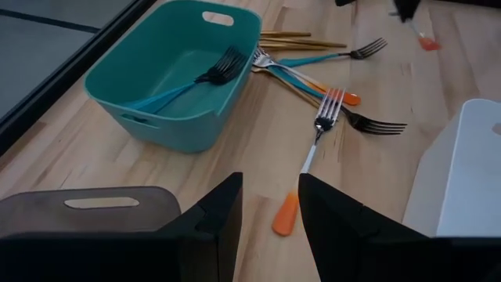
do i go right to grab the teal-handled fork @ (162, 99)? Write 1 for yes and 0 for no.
0

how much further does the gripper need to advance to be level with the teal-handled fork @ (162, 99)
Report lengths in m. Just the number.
0.225

